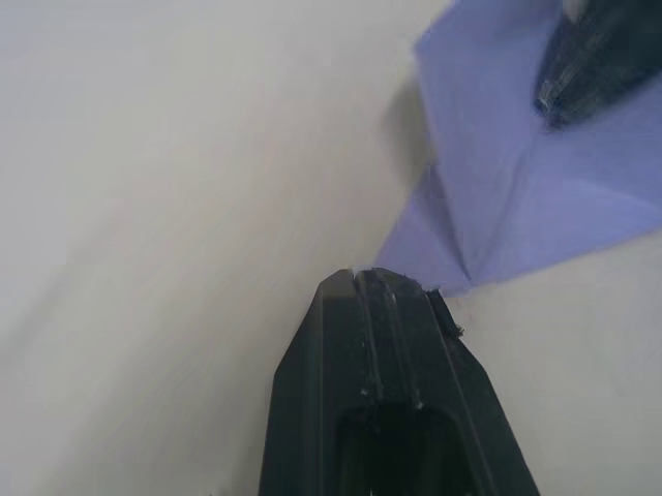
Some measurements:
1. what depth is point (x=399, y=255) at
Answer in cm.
It's roughly 9.9 cm from the lens.
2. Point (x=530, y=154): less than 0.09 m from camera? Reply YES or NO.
NO
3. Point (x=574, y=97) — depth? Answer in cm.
Roughly 10.6 cm.
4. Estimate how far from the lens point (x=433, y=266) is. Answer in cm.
Estimated at 9.7 cm.
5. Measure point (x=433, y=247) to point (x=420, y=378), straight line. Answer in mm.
Close to 46 mm.
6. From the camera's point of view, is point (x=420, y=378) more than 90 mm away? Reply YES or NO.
NO
